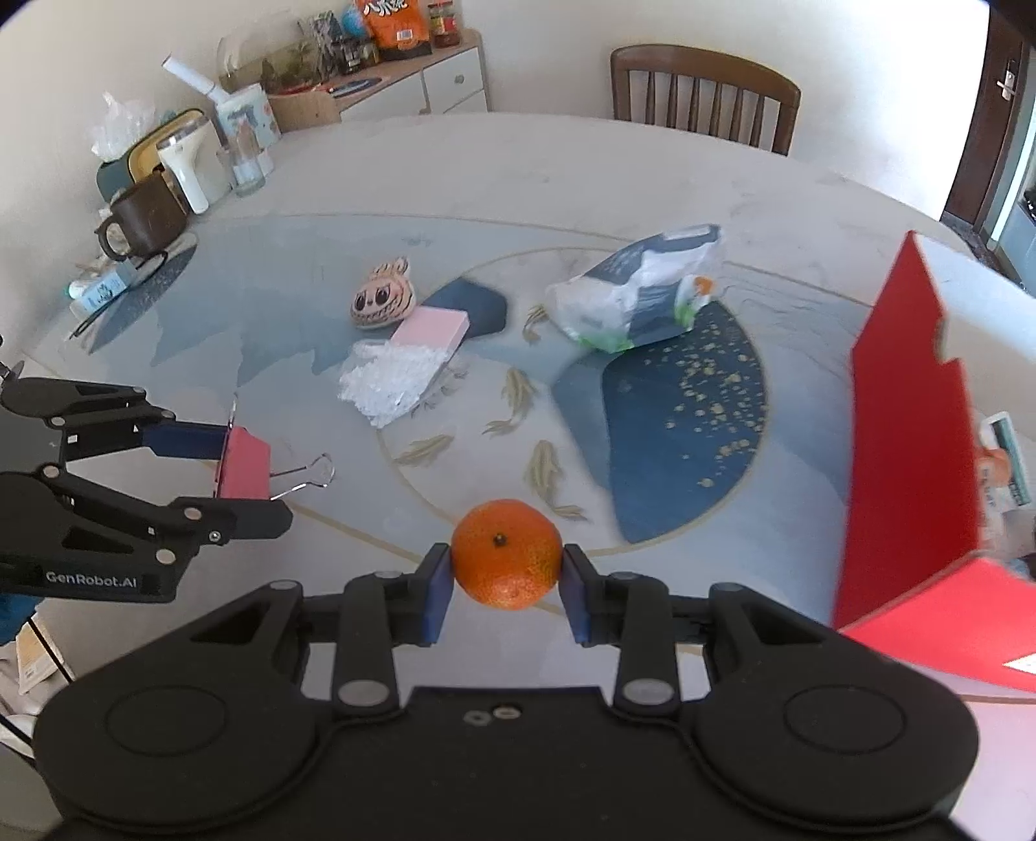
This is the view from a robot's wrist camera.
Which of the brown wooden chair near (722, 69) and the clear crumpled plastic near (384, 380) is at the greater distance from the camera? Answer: brown wooden chair
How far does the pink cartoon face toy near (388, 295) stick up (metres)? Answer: 0.031
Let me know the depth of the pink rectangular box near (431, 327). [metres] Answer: 0.310
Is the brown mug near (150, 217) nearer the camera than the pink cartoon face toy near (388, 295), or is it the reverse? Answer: pink cartoon face toy
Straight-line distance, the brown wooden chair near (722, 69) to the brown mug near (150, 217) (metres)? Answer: 1.139
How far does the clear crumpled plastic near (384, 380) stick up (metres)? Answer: 0.030
